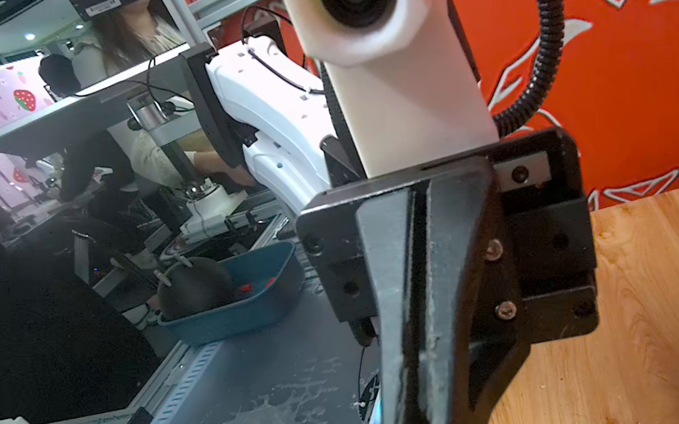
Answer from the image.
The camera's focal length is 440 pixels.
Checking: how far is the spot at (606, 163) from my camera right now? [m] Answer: Depth: 0.613 m.
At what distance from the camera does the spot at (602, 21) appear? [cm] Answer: 54.3 cm.
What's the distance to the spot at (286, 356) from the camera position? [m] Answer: I'd estimate 0.663 m.
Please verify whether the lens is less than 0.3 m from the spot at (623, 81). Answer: no
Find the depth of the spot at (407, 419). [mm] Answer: Roughly 94 mm.
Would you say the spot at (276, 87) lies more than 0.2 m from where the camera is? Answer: yes
